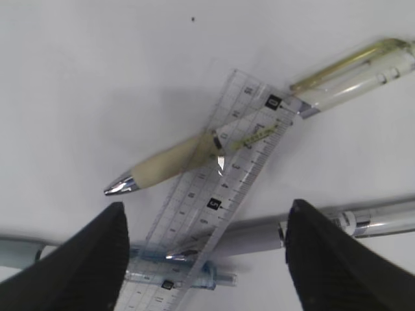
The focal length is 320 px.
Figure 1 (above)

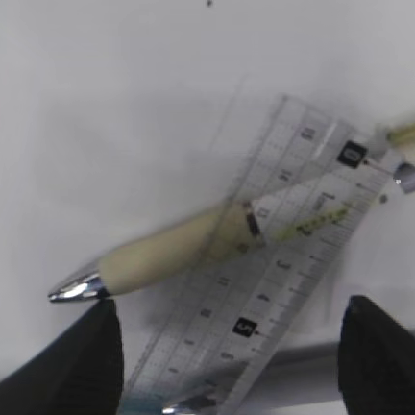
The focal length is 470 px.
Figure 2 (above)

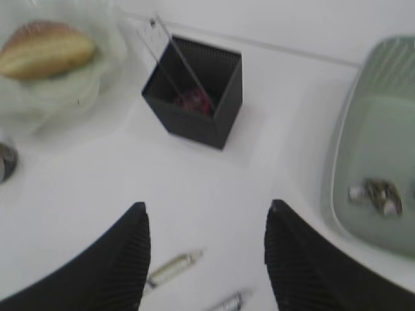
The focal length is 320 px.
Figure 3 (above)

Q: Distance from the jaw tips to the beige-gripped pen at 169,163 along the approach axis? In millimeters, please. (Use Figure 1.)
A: Counting only the direction the gripper points, the beige-gripped pen at 169,163 is ahead of the jaw tips by 17 mm.
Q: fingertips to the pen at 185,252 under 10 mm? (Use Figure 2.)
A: no
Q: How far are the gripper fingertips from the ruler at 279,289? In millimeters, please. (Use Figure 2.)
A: The separation between the fingertips and the ruler at 279,289 measures 17 mm.
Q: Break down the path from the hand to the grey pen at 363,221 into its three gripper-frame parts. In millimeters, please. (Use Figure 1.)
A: Your fingertips get to the grey pen at 363,221 if you move the hand 73 mm to the right, 20 mm down and 18 mm forward.
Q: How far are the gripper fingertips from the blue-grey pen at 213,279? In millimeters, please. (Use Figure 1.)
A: The Euclidean distance from the gripper fingertips to the blue-grey pen at 213,279 is 55 mm.
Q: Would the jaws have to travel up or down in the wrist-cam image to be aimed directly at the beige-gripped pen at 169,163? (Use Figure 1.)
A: For pointing at the beige-gripped pen at 169,163, the required shift in the wrist image is up.
